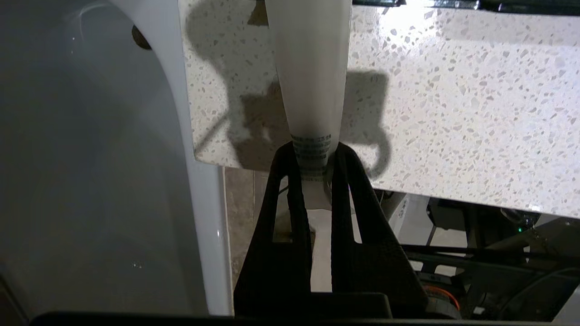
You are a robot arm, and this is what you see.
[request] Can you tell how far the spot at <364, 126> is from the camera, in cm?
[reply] around 22.9 cm
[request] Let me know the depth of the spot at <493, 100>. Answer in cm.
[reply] around 20.3 cm
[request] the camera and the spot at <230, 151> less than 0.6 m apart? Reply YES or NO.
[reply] YES
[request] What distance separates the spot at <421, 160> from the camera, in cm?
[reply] around 23.3 cm
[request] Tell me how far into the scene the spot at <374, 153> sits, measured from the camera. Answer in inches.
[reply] around 9.4 in
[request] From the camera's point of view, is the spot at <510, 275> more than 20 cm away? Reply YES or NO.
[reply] YES
